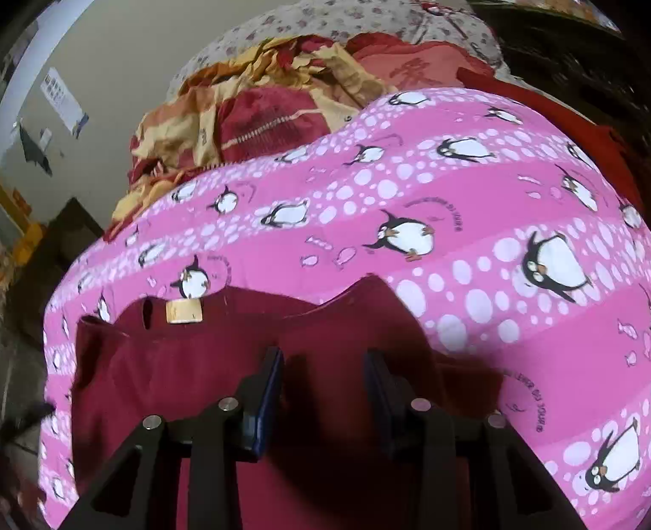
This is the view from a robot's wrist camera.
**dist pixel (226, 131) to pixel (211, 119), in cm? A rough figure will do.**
Roughly 5 centimetres in a straight line.

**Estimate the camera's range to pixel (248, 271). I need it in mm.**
It's 212 millimetres away.

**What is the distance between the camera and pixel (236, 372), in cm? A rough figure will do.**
Approximately 15 centimetres.

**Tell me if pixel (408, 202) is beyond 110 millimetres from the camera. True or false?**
True

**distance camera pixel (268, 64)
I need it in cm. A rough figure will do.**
It's about 53 centimetres away.

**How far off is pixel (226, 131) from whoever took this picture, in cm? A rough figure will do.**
It's roughly 56 centimetres from the lens.

